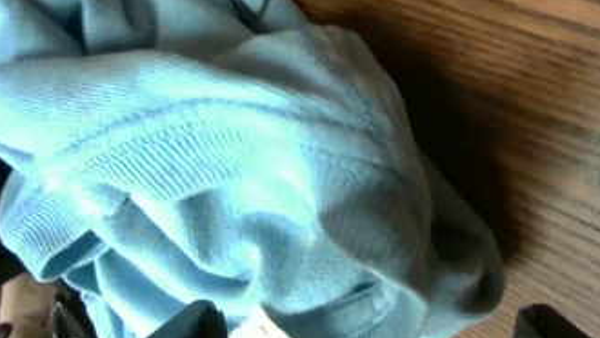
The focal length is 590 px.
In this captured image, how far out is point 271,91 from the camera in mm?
107

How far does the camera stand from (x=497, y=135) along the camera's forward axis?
0.372ft

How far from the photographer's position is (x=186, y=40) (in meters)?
0.131

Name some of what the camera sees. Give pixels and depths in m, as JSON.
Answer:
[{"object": "shirt", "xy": [210, 157], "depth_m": 0.113}]

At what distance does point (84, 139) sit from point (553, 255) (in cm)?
9.8

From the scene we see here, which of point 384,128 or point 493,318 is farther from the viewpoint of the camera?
point 493,318

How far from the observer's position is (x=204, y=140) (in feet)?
0.370

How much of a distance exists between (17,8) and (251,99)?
61 mm

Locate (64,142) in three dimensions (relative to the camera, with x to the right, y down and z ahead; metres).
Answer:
(-0.047, -0.006, 0.124)

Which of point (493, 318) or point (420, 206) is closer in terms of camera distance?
point (420, 206)

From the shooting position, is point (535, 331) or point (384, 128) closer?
point (535, 331)

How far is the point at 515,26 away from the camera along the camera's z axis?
0.098 m

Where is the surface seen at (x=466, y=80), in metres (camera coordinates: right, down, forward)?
(0.033, -0.017, 0.112)

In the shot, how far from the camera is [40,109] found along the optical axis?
4.82 inches

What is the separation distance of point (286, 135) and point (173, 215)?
2.8 centimetres

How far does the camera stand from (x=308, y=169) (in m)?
0.106

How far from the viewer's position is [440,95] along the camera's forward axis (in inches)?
4.70
